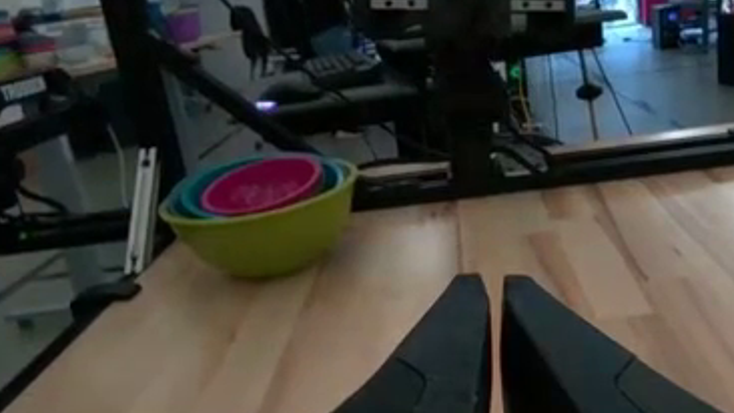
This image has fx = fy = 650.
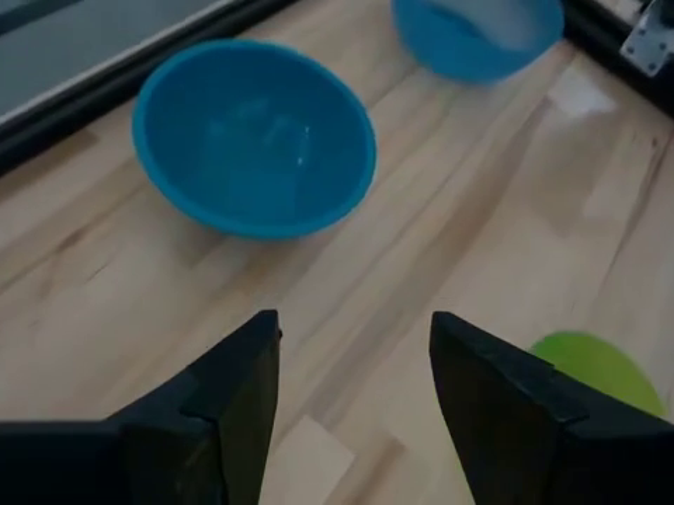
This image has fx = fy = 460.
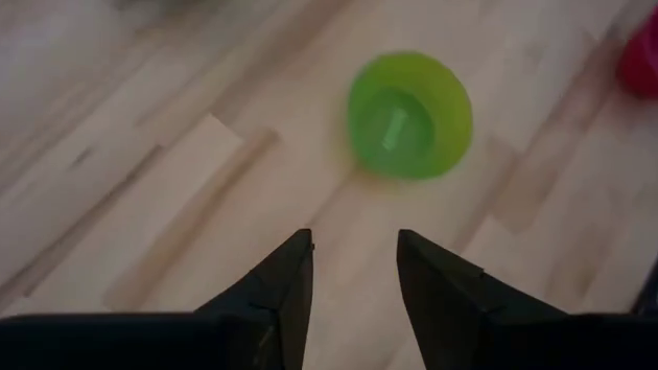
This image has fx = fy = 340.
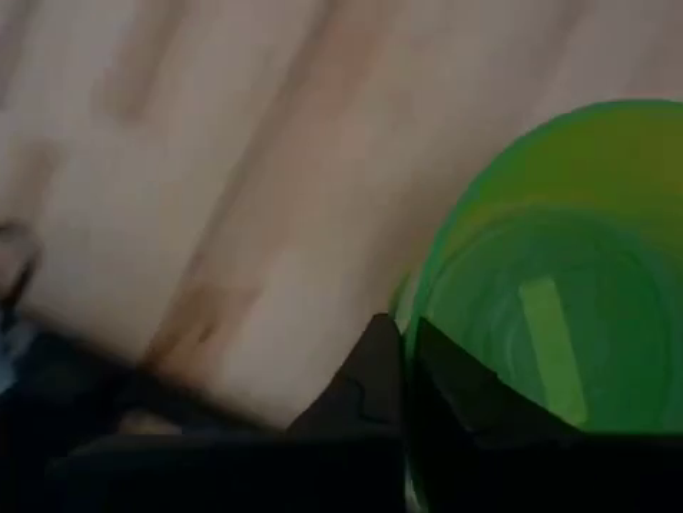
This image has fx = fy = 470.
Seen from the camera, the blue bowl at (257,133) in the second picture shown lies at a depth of 34.1 centimetres.
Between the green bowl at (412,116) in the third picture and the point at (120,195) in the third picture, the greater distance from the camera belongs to the green bowl at (412,116) in the third picture.
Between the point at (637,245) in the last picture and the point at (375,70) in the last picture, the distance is 18.9 centimetres.
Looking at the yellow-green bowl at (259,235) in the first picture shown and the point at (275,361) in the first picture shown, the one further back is the yellow-green bowl at (259,235) in the first picture shown.
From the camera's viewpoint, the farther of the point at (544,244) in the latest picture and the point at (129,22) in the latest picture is the point at (129,22) in the latest picture.
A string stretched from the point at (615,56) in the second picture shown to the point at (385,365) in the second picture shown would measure 47.9 centimetres.
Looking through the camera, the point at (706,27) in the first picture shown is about 515.2 centimetres away.
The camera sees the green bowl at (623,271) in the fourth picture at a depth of 13.8 centimetres.
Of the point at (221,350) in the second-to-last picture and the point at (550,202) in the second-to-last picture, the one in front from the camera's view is the point at (221,350) in the second-to-last picture.
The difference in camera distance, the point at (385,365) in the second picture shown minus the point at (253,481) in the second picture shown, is 23.3 centimetres.
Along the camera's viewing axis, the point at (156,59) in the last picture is 27.4 centimetres out.
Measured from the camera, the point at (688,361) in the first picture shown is 39.1 centimetres away.
